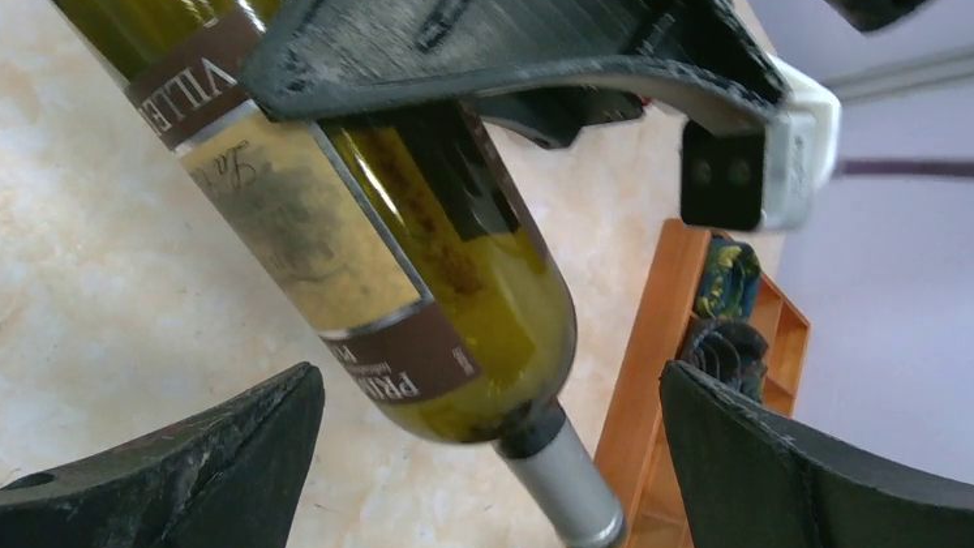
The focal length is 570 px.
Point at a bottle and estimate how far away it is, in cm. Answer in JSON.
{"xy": [369, 204], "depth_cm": 12.8}
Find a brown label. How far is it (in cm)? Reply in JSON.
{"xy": [185, 91], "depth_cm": 11.2}
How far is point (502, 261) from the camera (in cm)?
15.1
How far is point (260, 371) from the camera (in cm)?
29.5
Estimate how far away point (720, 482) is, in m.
0.111
